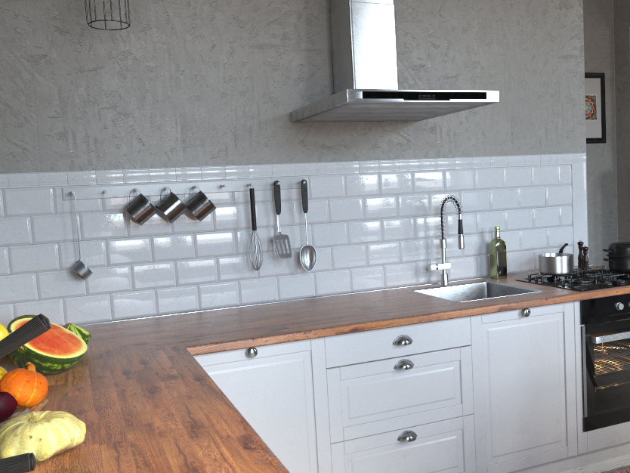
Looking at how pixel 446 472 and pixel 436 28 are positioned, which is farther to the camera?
pixel 436 28

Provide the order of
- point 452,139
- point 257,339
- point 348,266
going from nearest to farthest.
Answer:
1. point 257,339
2. point 348,266
3. point 452,139

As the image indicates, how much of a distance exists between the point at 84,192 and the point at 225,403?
5.15 ft

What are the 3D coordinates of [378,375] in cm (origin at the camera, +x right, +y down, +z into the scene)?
(25, 56, 268)

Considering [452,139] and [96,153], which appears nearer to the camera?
[96,153]

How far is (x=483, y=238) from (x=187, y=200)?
1615mm

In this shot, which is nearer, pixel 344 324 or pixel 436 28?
pixel 344 324

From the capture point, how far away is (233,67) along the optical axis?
3.17 meters

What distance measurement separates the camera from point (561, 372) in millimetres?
3001

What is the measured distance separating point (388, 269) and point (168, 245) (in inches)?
44.0

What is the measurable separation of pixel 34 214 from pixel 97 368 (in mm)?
1007

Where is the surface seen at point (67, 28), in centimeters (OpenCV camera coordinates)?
(-105, -89, 292)

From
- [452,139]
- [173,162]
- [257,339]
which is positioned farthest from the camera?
[452,139]

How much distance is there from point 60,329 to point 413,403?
4.57 feet

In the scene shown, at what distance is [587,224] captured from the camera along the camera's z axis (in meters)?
3.94

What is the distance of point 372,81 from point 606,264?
4390mm

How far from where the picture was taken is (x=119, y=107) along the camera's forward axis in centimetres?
301

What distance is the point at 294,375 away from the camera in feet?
8.38

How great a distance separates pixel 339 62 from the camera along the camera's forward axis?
321cm

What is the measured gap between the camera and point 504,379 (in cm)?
289

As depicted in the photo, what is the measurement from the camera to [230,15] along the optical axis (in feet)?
10.4

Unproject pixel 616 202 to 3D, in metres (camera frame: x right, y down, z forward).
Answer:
(3.01, -0.34, 6.52)

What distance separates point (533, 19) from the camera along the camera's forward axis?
374 cm
